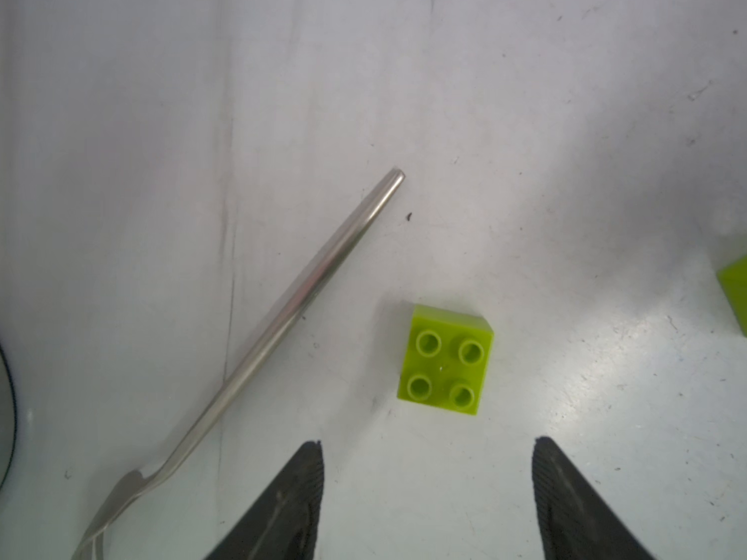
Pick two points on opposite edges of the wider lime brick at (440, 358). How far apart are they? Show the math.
True size ≈ 3.0 cm
Edges: (406, 351), (486, 368)
Size in pixels = sqrt((486 - 406)^2 + (368 - 351)^2) = 82 px
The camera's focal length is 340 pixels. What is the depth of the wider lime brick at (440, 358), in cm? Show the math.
Distance from the camera = focal length * true size / size in pixels = 340 * 3.0 / 82 = 12.4 cm
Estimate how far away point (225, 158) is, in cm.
13.3
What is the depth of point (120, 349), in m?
0.141
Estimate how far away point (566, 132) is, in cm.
13.2
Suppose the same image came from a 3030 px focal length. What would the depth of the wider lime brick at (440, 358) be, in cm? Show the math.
Distance from the camera = focal length * true size / size in pixels = 3030 * 3.0 / 82 = 110.9 cm
